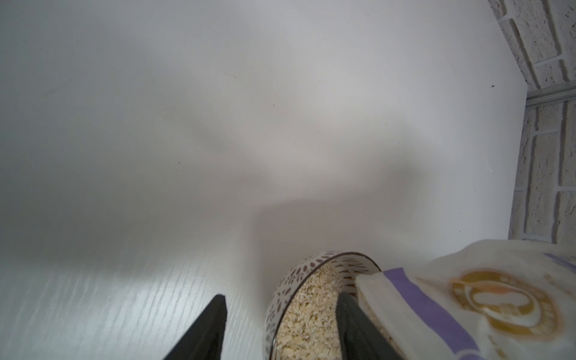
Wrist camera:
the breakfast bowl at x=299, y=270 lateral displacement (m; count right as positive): +0.011
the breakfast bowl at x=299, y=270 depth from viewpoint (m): 0.140
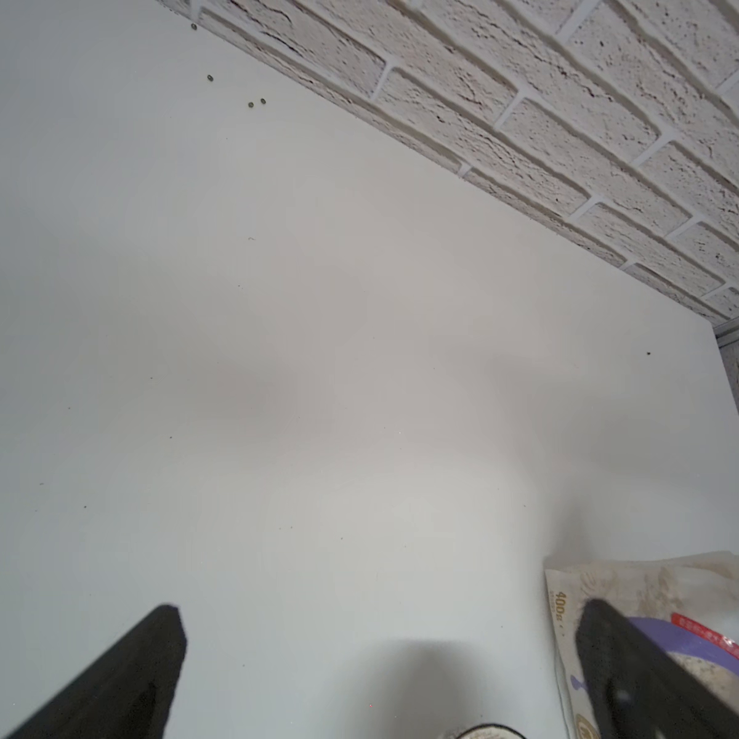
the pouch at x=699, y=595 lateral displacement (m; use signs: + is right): +0.203
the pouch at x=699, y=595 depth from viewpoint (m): 0.267
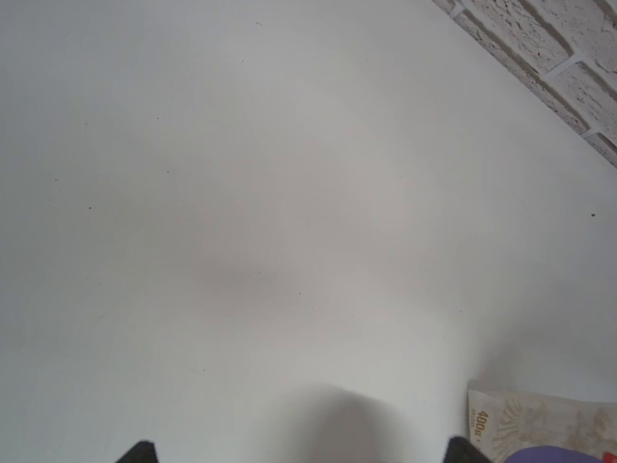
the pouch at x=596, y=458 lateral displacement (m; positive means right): +0.199
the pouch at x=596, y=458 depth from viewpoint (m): 0.218
